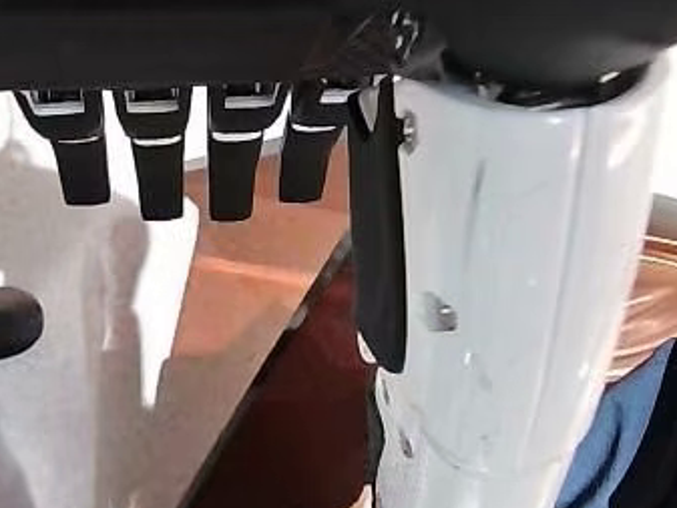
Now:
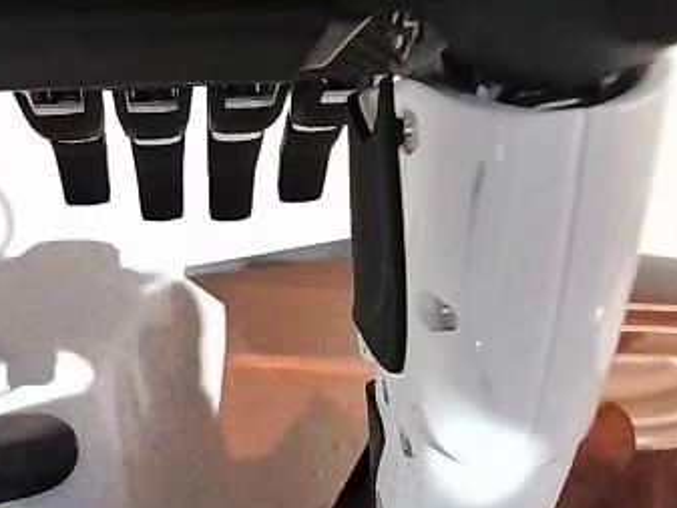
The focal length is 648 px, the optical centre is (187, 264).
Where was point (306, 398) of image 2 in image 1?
[264, 304]
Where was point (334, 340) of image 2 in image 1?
[296, 253]
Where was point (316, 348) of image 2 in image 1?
[279, 258]
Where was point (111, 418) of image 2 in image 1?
[77, 300]
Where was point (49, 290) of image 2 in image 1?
[29, 173]
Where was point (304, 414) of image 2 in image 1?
[260, 319]
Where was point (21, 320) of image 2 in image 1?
out of view
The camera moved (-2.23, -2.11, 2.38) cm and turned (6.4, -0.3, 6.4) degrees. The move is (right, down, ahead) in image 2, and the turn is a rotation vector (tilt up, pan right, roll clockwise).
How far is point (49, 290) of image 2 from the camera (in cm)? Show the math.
Same point in image 1: (29, 173)
Lens distortion: small
Without the rotation = (29, 173) rotated by (-6.4, 0.3, -6.4) degrees = (29, 264)
Disparity in y = 264 - 290 = -26 px
Pixels from centre = 264 - 264 = 0 px
Depth = (focal length × move down - pixels from centre × move ahead) / disparity = (648 × (-2.11) - 0 × 2.38) / (-26) = (-1367.28 - 0) / (-26) = -1367.28 / (-26) = 52.6 cm
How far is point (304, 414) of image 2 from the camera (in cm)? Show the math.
Same point in image 1: (260, 319)
Lens distortion: small
Without the rotation = (260, 319) rotated by (-6.4, 0.3, -6.4) degrees = (274, 384)
Disparity in x = 274 - 304 = -30 px
Pixels from centre = 274 - 187 = 87 px
Depth = (focal length × move right - pixels from centre × move ahead) / disparity = (648 × (-2.23) - 87 × 2.38) / (-30) = (-1445.04 - 207.06) / (-30) = -1652.1 / (-30) = 55.1 cm
